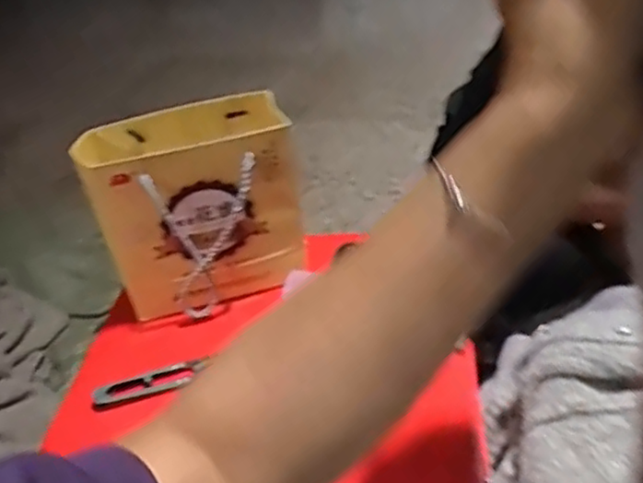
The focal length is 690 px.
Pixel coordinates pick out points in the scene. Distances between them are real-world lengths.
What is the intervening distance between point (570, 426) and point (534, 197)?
34.8 cm

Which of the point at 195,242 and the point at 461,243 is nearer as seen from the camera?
the point at 461,243

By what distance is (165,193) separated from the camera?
520 millimetres

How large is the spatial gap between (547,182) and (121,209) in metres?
0.351

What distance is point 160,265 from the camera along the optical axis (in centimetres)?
55.3

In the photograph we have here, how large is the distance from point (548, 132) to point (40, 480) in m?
0.213

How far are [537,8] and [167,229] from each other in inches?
14.04

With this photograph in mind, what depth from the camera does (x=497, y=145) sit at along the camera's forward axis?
0.247 meters

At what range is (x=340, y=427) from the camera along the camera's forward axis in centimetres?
28.8

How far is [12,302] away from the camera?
1245mm

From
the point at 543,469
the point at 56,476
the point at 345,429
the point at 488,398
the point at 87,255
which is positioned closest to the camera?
the point at 56,476

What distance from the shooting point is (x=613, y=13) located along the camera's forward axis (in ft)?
0.793

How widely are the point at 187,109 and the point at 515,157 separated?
0.372 metres

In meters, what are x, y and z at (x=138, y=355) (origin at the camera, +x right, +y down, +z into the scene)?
(-0.148, 0.092, 0.559)

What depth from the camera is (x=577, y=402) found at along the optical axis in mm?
553

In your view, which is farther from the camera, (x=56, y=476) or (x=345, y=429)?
(x=345, y=429)

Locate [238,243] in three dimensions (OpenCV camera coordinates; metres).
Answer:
(-0.068, 0.002, 0.559)

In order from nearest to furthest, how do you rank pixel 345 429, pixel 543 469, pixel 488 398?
pixel 345 429, pixel 543 469, pixel 488 398

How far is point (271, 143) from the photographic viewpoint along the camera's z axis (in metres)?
0.527

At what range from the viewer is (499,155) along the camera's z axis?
248 mm

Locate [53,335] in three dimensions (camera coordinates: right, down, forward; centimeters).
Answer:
(-48.8, 17.2, 125.7)

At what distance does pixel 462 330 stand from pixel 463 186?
6.4 centimetres

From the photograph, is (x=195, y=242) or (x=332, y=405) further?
(x=195, y=242)
